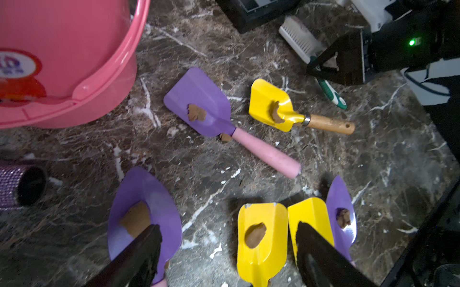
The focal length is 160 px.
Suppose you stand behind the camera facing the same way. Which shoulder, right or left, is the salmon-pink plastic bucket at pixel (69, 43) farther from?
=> right
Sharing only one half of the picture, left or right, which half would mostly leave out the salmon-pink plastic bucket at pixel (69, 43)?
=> right
